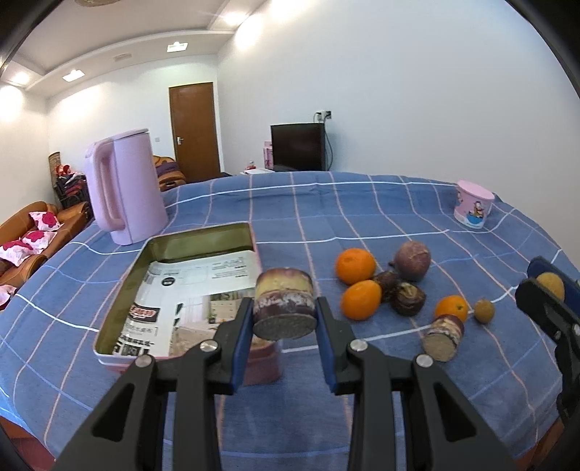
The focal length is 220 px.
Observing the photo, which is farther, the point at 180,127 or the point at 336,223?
the point at 180,127

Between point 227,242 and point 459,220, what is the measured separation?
1.602 ft

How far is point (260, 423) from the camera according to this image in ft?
0.379

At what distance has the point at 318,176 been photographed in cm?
45.8

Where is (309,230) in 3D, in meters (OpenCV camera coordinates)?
(0.042, -0.028, 0.359)

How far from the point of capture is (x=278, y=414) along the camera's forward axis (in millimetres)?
122

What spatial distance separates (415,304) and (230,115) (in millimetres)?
3887

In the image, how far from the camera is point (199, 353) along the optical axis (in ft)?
0.230

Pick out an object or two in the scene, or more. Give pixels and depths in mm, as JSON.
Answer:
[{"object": "loose fruits", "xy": [384, 285], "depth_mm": 198}, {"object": "purple cut fruit chunk", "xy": [284, 303], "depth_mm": 97}]

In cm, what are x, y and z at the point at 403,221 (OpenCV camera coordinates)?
(23.1, -5.1, 38.2)

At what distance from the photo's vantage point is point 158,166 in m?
2.923

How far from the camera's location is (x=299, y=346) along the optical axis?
17.4 cm

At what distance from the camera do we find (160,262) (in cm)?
28.6

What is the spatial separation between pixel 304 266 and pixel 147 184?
32.6cm

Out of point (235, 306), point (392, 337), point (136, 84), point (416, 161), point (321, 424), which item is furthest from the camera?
point (136, 84)

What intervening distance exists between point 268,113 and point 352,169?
1.374 metres

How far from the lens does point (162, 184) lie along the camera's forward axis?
9.025 feet

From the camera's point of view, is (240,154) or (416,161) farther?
(240,154)
